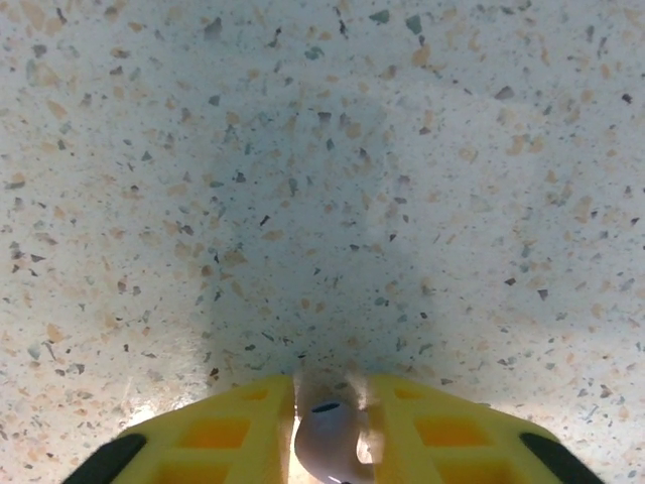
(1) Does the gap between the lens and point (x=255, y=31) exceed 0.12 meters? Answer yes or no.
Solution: no
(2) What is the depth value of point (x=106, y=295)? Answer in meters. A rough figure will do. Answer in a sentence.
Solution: Point (x=106, y=295) sits about 0.09 meters away.
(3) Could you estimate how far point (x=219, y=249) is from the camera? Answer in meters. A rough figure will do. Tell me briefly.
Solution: About 0.08 meters from the camera.
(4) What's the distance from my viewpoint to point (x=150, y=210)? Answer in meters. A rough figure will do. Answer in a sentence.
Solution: The camera is 0.08 meters from point (x=150, y=210).
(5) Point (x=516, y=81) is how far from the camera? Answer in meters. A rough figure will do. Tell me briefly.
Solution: Close to 0.08 meters.
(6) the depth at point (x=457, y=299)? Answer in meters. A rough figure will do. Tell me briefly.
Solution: Approximately 0.09 meters.
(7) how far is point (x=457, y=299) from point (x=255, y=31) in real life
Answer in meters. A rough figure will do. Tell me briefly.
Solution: Somewhere around 0.07 meters.
